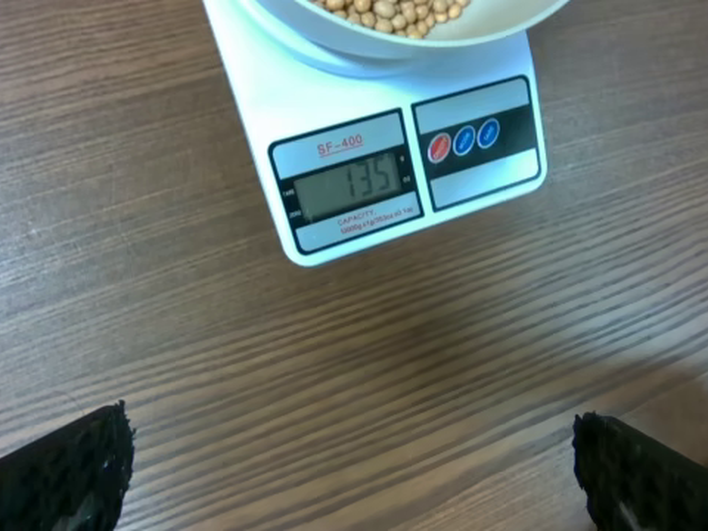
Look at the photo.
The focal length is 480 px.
Before approaching the scale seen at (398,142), how far must I move horizontally and vertically to be lined up?
A) right: 17 mm, down: 24 mm
B) right: 17 mm, up: 24 mm
Answer:
B)
Before approaching the white bowl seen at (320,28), how far must I move horizontally and vertically to be lined up?
A) left: 14 mm, up: 74 mm
B) left: 14 mm, down: 74 mm
Answer:
A)
What's the approach-axis offset to the white bowl from the fingertips?
A) 101 mm
B) 483 mm
C) 221 mm
Answer:
A)
What about the grey display, within 260 mm of the jaw tips?
A) No
B) Yes
Answer:
B)
how much further does the gripper need to advance to be level with the scale
A) 167 mm
B) 385 mm
C) 110 mm
D) 254 mm
Answer:
A)
